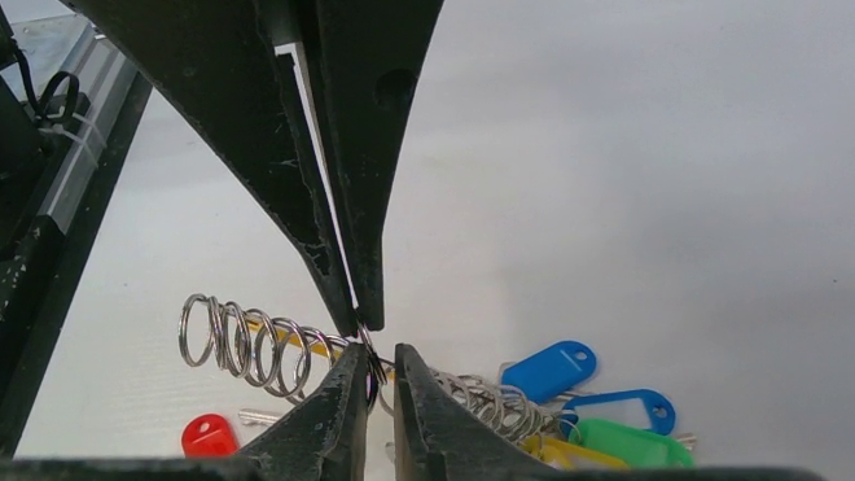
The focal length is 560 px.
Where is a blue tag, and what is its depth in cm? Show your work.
Position in the image: (558, 367)
Edges: (539, 351), (560, 393)
Apparent span = √((560 − 539)² + (393 − 351)²) = 47 px
Real span ≈ 2.2 cm
Depth = focal length × real span / apparent span = 560 × 2.2 / 47 = 26.2 cm
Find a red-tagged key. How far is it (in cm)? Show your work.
Position in the image: (209, 440)
Edges: (182, 434), (233, 434)
Apparent span = 233 − 182 = 51 px
Real span ≈ 2.5 cm
Depth = focal length × real span / apparent span = 560 × 2.5 / 51 = 27.5 cm
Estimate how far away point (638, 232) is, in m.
0.314
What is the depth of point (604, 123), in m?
0.384
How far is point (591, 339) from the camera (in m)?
0.272
